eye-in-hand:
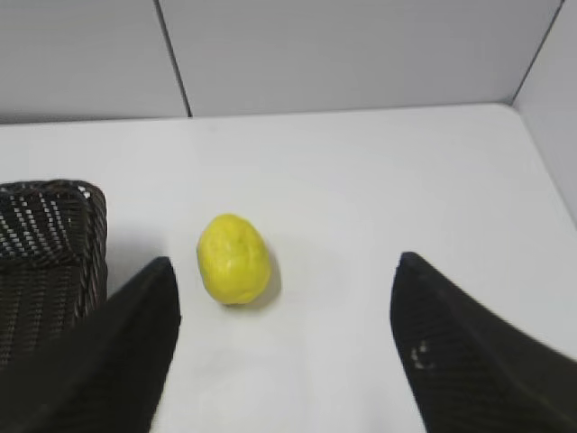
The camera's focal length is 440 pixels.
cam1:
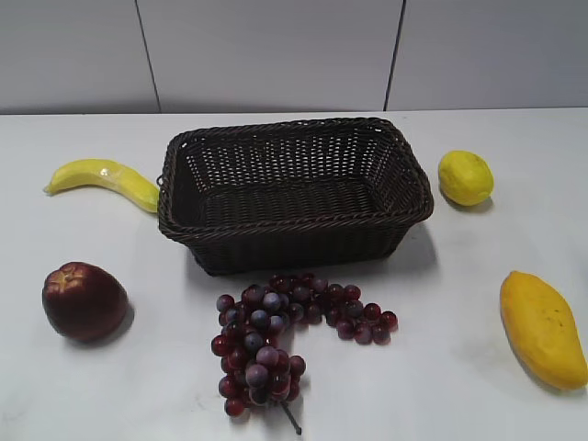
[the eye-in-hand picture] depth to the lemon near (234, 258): 0.36 meters
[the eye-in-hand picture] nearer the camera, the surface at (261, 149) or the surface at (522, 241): the surface at (522, 241)
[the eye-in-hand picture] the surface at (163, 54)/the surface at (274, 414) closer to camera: the surface at (274, 414)
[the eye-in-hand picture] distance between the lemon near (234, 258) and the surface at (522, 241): 0.28 meters
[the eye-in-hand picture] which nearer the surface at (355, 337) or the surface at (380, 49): the surface at (355, 337)
